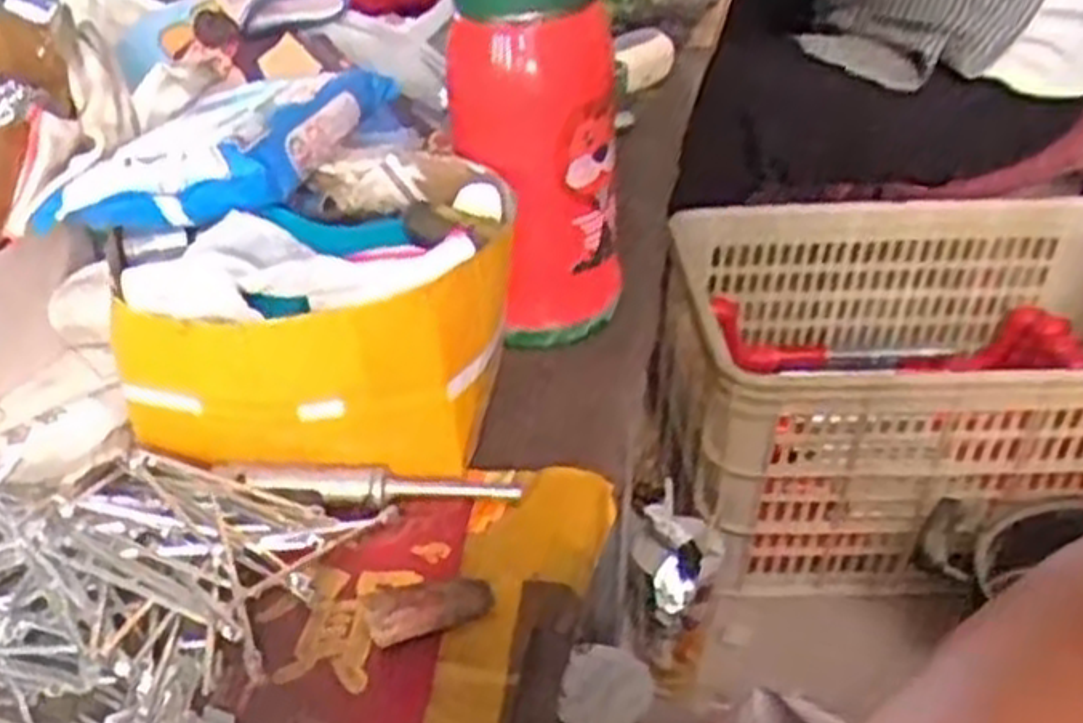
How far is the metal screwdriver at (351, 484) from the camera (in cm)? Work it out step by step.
Edges: (236, 480), (523, 488)
True span parallel to the image plane: about 12.4 cm
Apparent span = sqrt((523 - 236)^2 + (488 - 480)^2) = 287 px
Focal length: about 1150 px
Depth = focal length * true span / apparent span = 1150 * 12.4 / 287 = 49.7 cm
